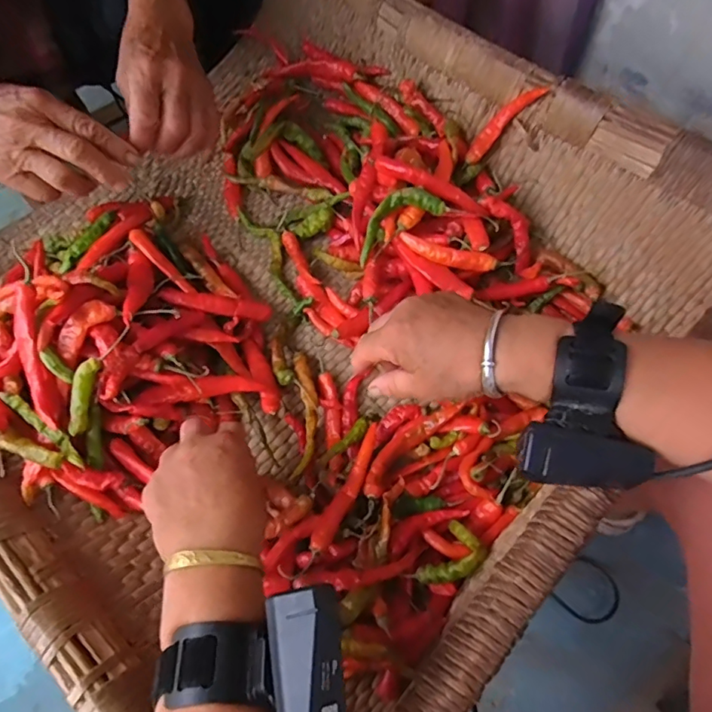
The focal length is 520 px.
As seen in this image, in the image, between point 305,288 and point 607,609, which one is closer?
point 305,288

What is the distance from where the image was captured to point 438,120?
524mm

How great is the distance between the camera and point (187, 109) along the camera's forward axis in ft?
1.45

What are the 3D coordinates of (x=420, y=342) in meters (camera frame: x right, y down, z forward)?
(0.040, -0.008, 0.323)

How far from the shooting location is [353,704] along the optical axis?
1.197ft

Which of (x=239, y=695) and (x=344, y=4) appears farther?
(x=344, y=4)

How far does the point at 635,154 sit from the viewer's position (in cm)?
43.1

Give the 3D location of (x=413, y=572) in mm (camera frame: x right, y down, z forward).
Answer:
(41, 157, 377)

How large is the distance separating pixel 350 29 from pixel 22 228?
1.356 feet

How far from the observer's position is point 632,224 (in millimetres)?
450

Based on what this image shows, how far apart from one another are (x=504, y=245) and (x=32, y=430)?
0.43 m

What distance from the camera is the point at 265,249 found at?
1.756ft

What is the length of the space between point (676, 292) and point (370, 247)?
0.869 ft

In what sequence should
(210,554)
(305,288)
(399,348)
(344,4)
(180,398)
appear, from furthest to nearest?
(344,4) → (305,288) → (180,398) → (399,348) → (210,554)

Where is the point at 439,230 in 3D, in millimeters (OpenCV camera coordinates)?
(78, -117, 487)

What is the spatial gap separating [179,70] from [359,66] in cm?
21.0

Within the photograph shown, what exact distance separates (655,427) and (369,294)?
24.8cm

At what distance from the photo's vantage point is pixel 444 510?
15.83 inches

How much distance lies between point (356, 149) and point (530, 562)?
0.42m

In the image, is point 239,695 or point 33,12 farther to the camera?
point 33,12

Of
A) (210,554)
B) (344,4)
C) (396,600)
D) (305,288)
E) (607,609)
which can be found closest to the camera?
(210,554)

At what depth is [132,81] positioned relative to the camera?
417 mm

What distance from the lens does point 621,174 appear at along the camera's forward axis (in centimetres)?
44.5
